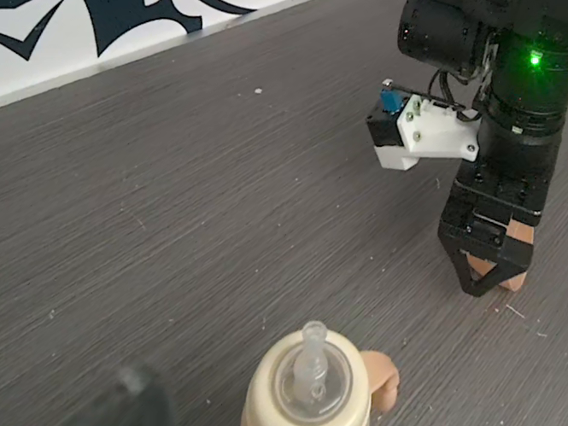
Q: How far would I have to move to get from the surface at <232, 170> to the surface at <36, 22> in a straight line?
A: 23.1 cm
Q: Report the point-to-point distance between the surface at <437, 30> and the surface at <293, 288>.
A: 22.8 cm
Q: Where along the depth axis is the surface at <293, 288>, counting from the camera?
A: 48.0 cm
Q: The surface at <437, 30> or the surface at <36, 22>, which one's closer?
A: the surface at <437, 30>
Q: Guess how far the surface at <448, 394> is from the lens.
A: 42.9 cm
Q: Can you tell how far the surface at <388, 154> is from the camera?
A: 43.6 cm
